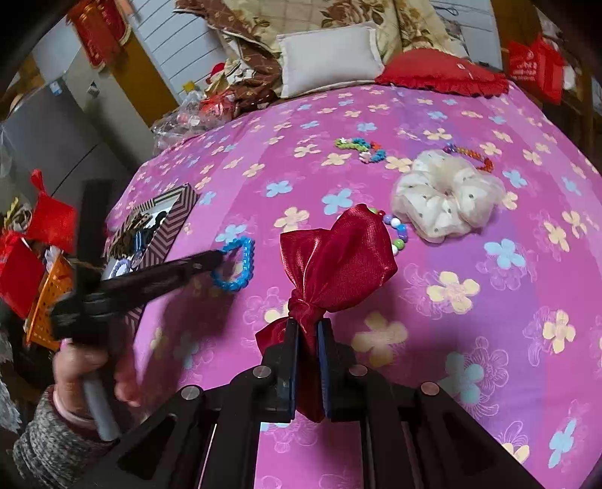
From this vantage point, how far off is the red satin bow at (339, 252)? 12.5 centimetres.
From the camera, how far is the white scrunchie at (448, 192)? 17.9 centimetres.
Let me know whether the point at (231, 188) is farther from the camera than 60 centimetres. No.
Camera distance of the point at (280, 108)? 56.4 centimetres.
